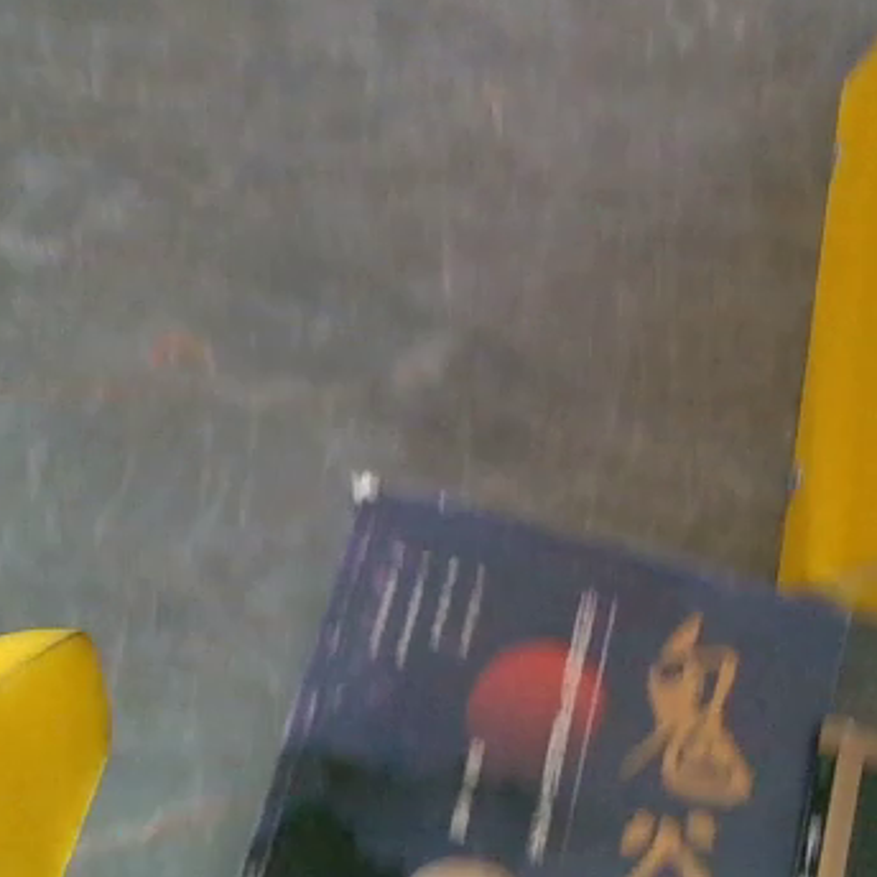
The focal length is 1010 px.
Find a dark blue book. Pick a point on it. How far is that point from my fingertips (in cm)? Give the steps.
Where the fingertips would meet: pixel (571, 679), depth ≈ 9.4 cm
Dark blue book: pixel (585, 715), depth ≈ 27.8 cm
Ahead = object depth - fingertip depth = 27.8 - 9.4 = 18.4 cm
Right of the fingertips ≈ 0.6 cm
Down from the fingertips ≈ 7.8 cm
Straight-line distance = sqrt(ahead^2 + right^2 + down^2) = sqrt(18.4^2 + 0.6^2 + 7.8^2) = 20.0 cm
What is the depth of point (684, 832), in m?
0.271
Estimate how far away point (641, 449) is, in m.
0.326
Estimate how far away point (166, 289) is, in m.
0.316
